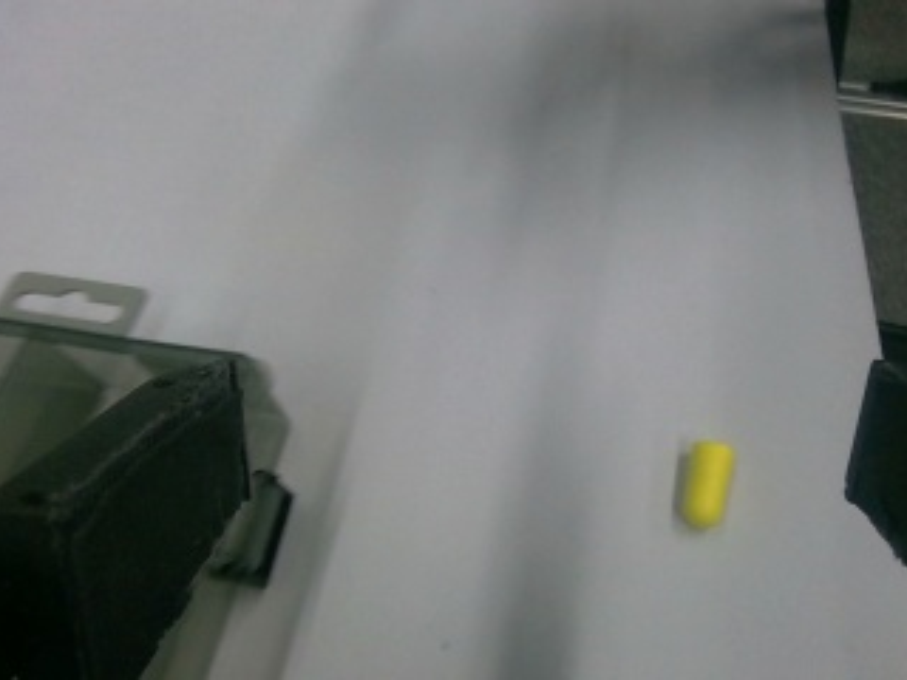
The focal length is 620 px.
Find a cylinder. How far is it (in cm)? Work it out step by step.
Pixel: (707, 480)
Edges: (707, 443), (707, 528)
Size in the image = 528 - 443 = 85 px
Real size: about 2.4 cm
Distance from the camera = focal length * real size / size in the image = 620 * 2.4 / 85 = 17.5 cm
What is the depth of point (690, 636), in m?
0.170
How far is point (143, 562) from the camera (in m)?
0.063
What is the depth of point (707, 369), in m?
0.210
